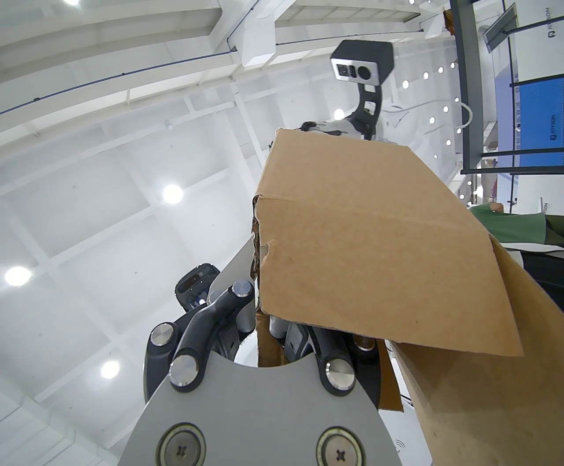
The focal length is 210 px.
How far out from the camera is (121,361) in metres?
3.11

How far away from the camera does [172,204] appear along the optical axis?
303.8 centimetres

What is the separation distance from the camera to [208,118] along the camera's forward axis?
3.04m

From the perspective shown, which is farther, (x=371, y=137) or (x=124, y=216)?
(x=124, y=216)

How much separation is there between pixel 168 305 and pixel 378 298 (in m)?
3.71

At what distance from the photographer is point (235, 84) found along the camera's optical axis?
311.7 cm

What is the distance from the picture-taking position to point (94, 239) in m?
2.74

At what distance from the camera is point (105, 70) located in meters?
2.34

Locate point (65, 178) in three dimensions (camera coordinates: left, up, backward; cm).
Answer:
(253.5, 68.9, -252.6)

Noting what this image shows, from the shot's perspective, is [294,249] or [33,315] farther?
[33,315]

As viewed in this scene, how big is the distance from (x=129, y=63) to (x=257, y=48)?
5.189 ft

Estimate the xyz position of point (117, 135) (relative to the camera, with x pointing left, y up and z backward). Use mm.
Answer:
(1972, 1259, -2667)

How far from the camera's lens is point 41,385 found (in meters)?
2.72

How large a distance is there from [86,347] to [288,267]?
414.1cm

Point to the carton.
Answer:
(373, 264)

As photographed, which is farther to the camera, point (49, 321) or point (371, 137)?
point (49, 321)

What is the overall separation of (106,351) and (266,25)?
489.1 cm

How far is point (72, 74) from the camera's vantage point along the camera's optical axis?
221.1cm
